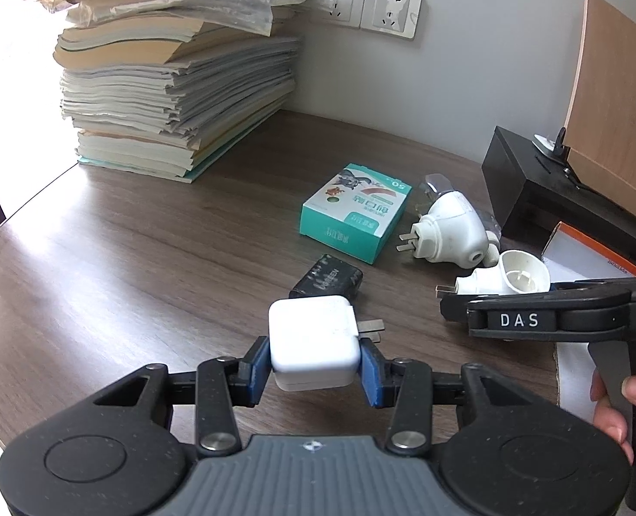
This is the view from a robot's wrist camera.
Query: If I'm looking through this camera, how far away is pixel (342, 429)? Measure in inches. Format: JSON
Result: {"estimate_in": 6.5}
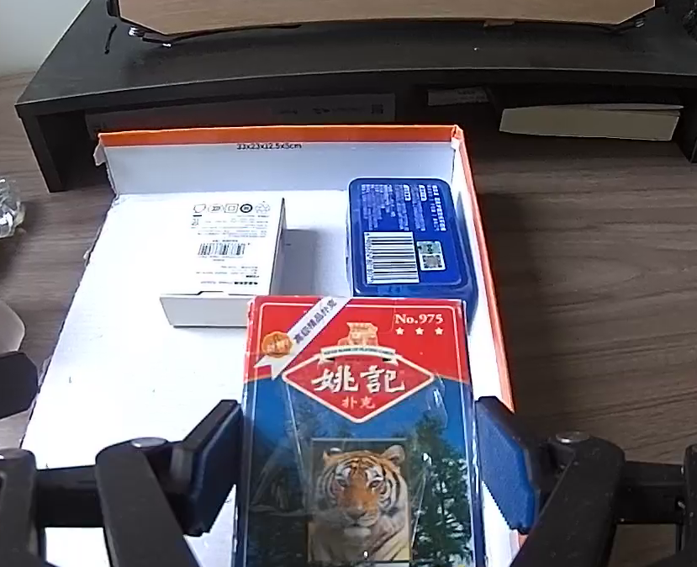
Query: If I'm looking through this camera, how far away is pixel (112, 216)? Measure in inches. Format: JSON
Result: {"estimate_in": 15.6}
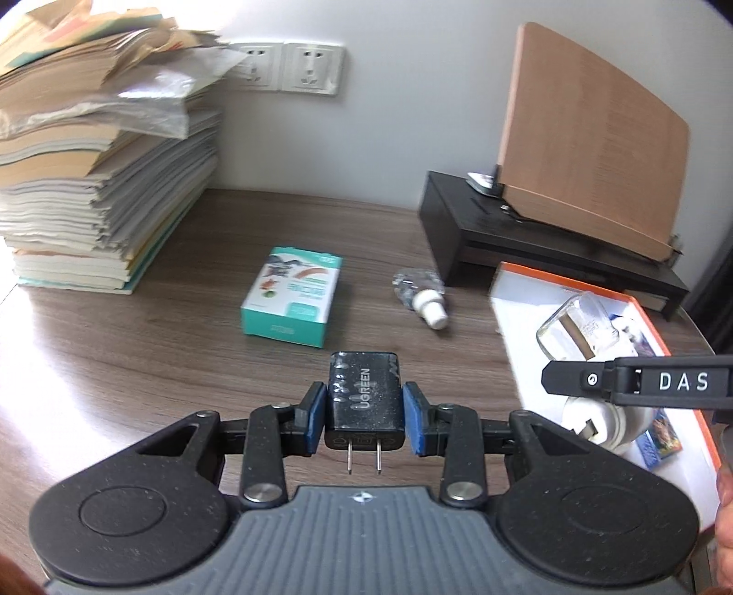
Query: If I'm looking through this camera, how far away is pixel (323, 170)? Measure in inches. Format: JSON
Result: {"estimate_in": 20.2}
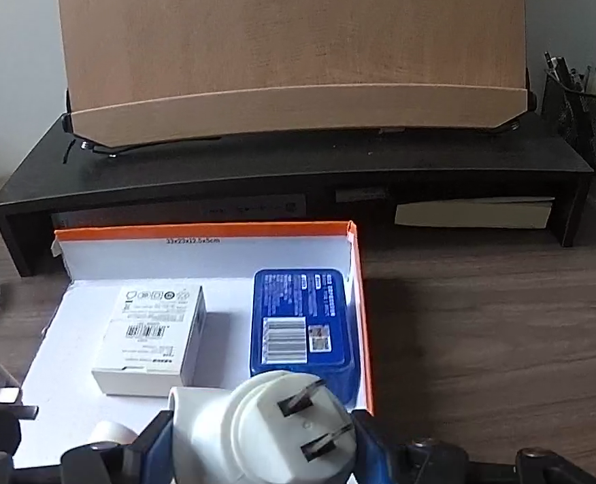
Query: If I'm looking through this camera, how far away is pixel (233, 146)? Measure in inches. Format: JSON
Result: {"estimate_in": 15.9}
